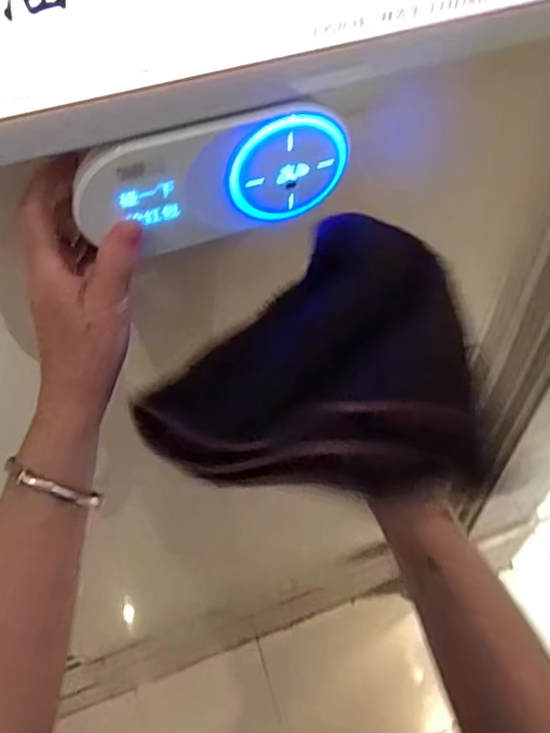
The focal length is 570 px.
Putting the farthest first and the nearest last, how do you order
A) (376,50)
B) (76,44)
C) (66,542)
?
(66,542), (376,50), (76,44)

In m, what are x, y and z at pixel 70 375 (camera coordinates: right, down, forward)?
(-0.114, -0.001, 0.320)

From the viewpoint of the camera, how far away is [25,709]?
0.348 m

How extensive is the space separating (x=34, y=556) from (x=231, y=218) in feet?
0.702

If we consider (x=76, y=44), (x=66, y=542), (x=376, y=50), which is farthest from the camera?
(x=66, y=542)

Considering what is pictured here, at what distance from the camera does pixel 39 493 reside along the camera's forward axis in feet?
1.116

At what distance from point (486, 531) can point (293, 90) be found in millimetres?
1075

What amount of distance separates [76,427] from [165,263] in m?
0.137

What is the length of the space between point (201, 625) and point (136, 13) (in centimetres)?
132.2

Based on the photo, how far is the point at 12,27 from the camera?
198 mm

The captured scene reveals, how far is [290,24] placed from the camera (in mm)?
240

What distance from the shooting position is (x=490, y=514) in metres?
1.191

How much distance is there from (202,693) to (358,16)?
4.396 ft

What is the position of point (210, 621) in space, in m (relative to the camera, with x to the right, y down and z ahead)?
(-0.144, 0.480, 1.366)

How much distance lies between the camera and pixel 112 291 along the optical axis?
309 millimetres

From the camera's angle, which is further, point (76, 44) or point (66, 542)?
point (66, 542)

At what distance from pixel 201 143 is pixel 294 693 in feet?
4.604

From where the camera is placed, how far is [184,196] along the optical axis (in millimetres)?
295

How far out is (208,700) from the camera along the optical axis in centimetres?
132.9

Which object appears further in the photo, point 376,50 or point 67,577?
point 67,577

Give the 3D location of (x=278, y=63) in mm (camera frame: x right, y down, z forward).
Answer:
(1, -153, 255)

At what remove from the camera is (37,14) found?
197 millimetres
